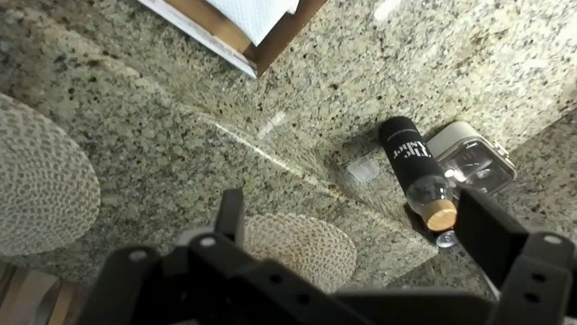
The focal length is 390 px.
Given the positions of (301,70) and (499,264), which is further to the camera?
(301,70)

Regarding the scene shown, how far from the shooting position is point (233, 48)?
625 millimetres

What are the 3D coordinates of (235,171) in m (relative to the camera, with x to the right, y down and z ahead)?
(-0.088, 0.015, 0.654)

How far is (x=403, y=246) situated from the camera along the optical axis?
2.857 ft

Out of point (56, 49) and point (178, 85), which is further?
point (178, 85)

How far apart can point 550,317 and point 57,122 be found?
23.69 inches

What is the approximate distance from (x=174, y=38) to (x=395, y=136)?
41.7 centimetres

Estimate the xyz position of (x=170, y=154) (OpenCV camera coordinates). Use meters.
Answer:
(-0.185, -0.012, 0.613)

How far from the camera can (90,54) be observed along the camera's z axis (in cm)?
49.0

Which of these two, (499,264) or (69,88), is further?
(69,88)

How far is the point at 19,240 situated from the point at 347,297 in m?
0.78

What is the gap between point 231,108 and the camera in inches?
26.08

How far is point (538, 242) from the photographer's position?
119 mm

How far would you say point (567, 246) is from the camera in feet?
0.38

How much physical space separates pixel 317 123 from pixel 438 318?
671 millimetres

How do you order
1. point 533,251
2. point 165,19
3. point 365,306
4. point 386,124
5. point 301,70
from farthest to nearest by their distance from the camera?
1. point 386,124
2. point 301,70
3. point 165,19
4. point 533,251
5. point 365,306

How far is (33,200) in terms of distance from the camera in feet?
2.08

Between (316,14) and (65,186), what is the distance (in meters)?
0.47

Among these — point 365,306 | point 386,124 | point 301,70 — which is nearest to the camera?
point 365,306

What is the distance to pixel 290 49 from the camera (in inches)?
25.23

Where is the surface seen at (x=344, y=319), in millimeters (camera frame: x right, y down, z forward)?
(11, 31, 77)

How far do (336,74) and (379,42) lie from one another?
0.279ft

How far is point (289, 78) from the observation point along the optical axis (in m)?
0.68
